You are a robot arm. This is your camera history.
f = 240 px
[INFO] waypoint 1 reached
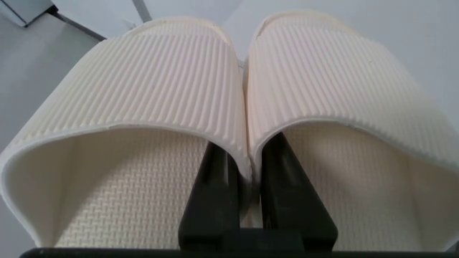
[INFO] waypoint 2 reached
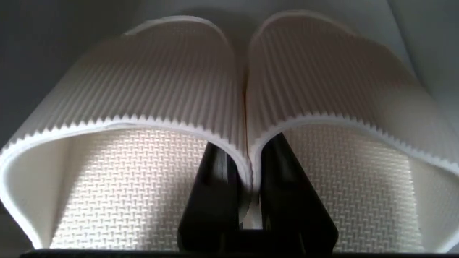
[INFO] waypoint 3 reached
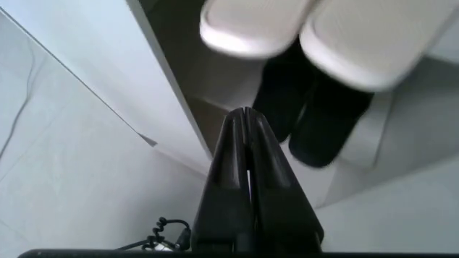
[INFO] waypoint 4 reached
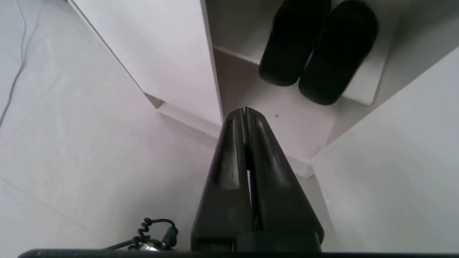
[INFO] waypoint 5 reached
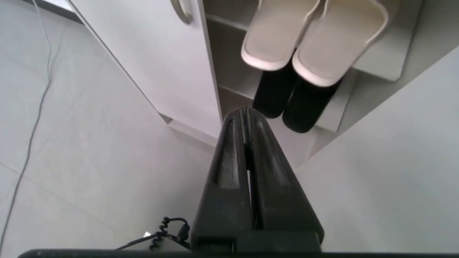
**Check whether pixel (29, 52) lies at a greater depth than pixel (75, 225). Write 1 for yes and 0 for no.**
1

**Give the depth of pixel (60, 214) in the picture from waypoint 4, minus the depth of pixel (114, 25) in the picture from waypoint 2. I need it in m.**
0.58 metres.

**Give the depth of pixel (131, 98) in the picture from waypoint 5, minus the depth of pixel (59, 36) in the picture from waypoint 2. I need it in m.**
0.85 metres.

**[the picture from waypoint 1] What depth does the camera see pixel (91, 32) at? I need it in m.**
1.26 metres.

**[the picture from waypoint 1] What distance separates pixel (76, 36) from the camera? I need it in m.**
1.38 metres.

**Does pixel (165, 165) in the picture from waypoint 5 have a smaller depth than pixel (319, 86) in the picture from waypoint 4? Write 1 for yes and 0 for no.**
0

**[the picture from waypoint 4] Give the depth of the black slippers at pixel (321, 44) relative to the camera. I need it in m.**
0.44 metres.

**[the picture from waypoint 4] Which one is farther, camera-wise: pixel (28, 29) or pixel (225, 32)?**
Pixel (28, 29).

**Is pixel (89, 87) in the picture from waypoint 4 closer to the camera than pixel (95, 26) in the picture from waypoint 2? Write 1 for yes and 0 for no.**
0

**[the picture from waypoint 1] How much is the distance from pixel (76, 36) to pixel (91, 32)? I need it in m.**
0.20 metres.

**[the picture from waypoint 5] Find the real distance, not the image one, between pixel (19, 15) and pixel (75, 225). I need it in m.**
1.20 metres.

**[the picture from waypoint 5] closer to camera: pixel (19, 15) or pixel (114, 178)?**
Pixel (114, 178).

